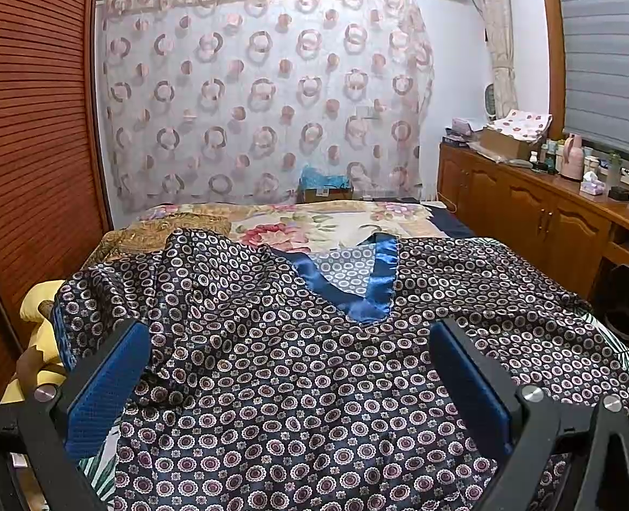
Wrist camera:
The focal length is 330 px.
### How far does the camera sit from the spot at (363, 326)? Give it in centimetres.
38.2

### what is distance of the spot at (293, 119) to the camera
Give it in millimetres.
2051

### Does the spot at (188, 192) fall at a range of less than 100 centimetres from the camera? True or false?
False

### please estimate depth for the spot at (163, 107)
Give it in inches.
73.6

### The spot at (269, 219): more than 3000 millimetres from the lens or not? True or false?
False

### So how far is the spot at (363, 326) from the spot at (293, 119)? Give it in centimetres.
193.9

